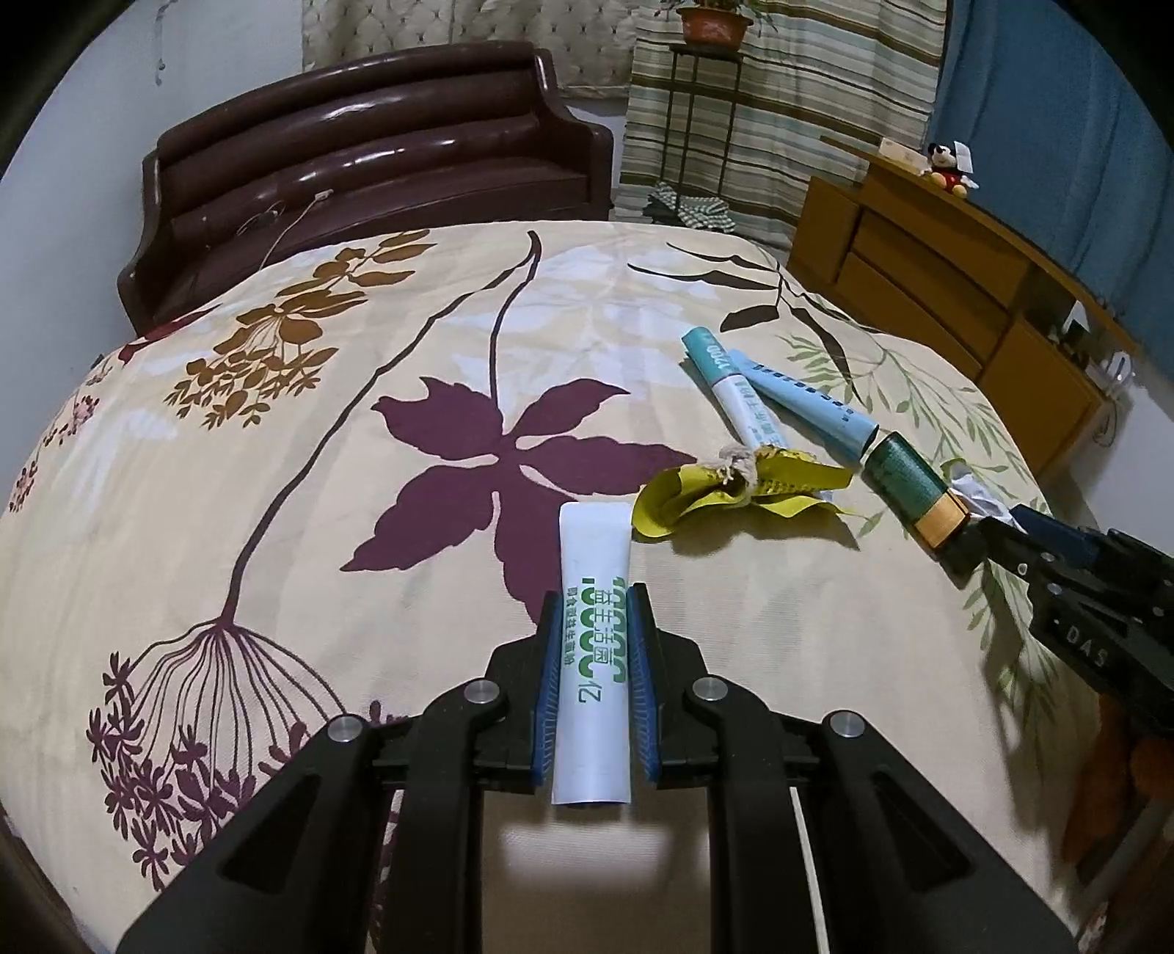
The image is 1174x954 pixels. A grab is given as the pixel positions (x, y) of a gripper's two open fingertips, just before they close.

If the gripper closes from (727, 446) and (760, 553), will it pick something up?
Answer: Yes

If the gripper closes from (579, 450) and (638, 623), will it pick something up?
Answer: No

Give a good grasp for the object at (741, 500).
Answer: [[703, 432], [784, 579]]

